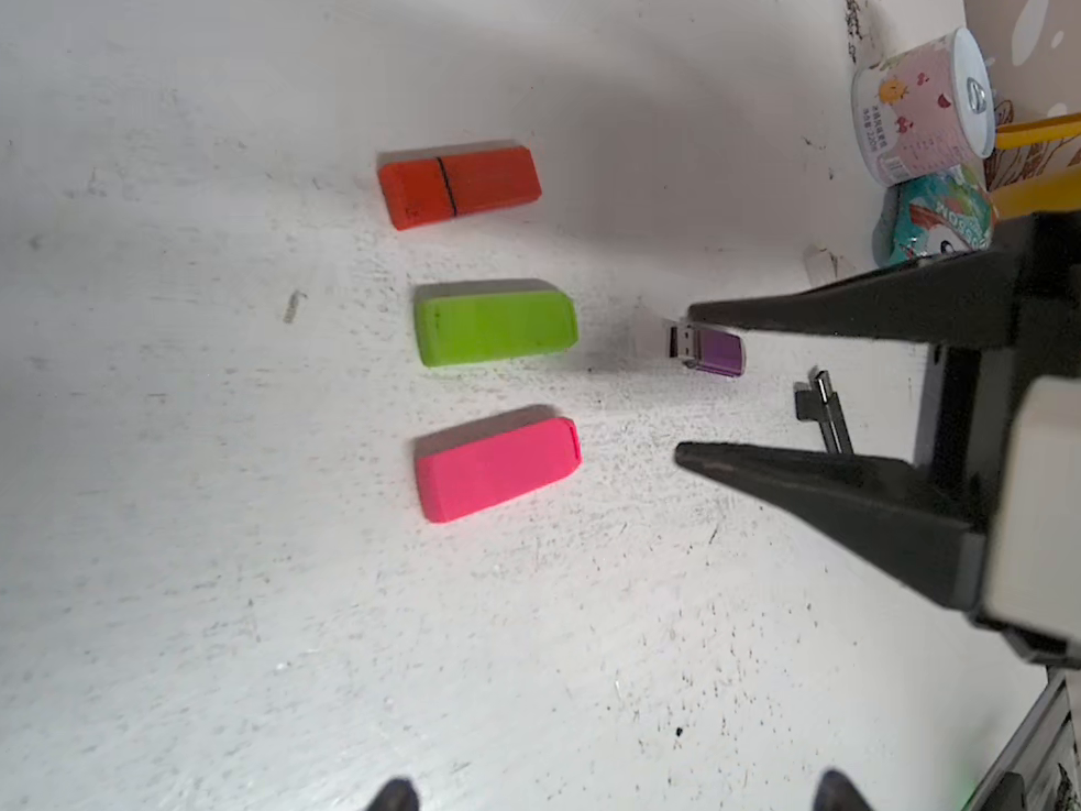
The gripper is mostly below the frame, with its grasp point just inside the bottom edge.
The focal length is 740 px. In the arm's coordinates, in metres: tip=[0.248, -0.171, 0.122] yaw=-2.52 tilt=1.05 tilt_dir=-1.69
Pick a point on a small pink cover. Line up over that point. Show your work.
Small pink cover: pixel (474, 475)
Going straight down, the gripper lands at: (242, 707)
Gap right in the image ~ 0.053 m
Gap up in the image ~ 0.052 m
Image right, in the arm's axes = (cos(yaw), sin(yaw)) = (cos(-2.52), sin(-2.52)) = (-0.813, -0.582)
Image up, in the arm's axes = (-sin(yaw), cos(yaw)) = (0.582, -0.813)
Move = gap right * image right + gap up * image up = 0.053 * (-0.813, -0.582) + 0.052 * (0.582, -0.813) = (-0.013, -0.073) m
Goal = tip + move = (0.248, -0.171) + (-0.013, -0.073) = (0.235, -0.244) m
Length of the move = sqrt((-0.013)**2 + (-0.073)**2) = 0.074 m
Already lined up (within 0.02 m)? 0.074 >= 0.02, so no
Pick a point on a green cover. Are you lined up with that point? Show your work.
Green cover: pixel (474, 329)
Going straight down, the gripper lands at: (242, 707)
Gap right in the image ~ 0.050 m
Gap up in the image ~ 0.091 m
Image right, in the arm's axes = (cos(yaw), sin(yaw)) = (cos(-2.52), sin(-2.52)) = (-0.813, -0.582)
Image up, in the arm's axes = (-sin(yaw), cos(yaw)) = (0.582, -0.813)
Move = gap right * image right + gap up * image up = 0.050 * (-0.813, -0.582) + 0.091 * (0.582, -0.813) = (0.012, -0.103) m
Goal = tip + move = (0.248, -0.171) + (0.012, -0.103) = (0.260, -0.274) m
Length of the move = sqrt(0.012**2 + (-0.103)**2) = 0.104 m
Lined up (within 0.02 m)? 0.104 >= 0.02, so no
